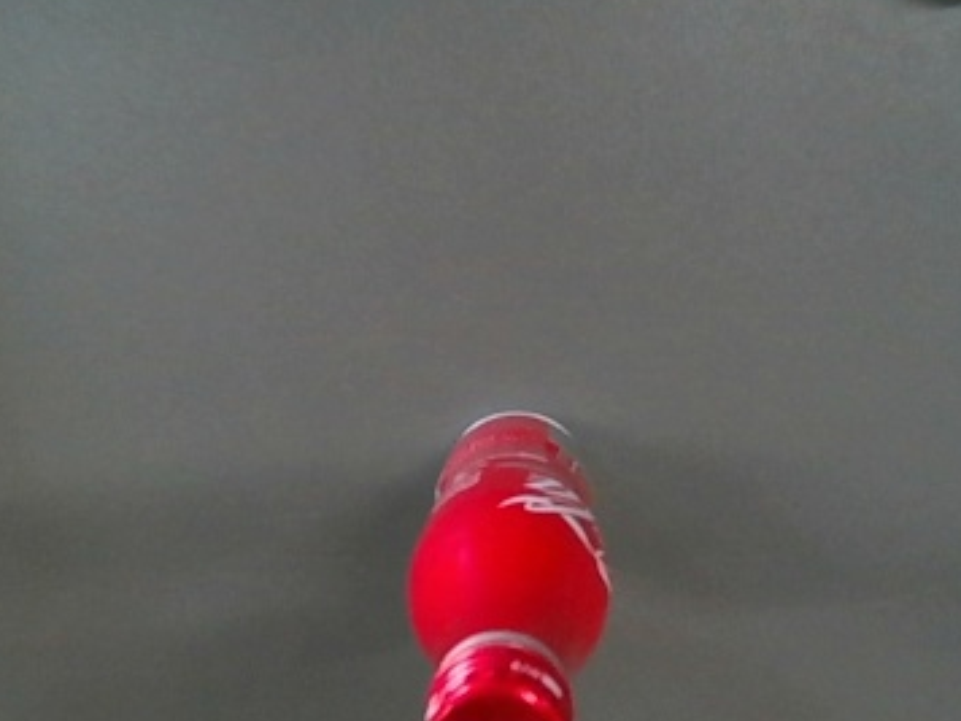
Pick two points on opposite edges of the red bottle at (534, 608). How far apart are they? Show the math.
True size: about 4.2 cm
Edges: (411, 608), (606, 608)
Apparent size = 606 - 411 = 195 px
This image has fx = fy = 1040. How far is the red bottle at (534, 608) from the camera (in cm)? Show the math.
Distance = focal length * true size / apparent size = 1040 * 4.2 / 195 = 22.4 cm
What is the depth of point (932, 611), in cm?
37.1
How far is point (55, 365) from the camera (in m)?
0.35
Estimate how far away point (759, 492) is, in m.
0.36
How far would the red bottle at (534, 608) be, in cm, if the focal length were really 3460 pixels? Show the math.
Distance = focal length * true size / apparent size = 3460 * 4.2 / 195 = 74.5 cm
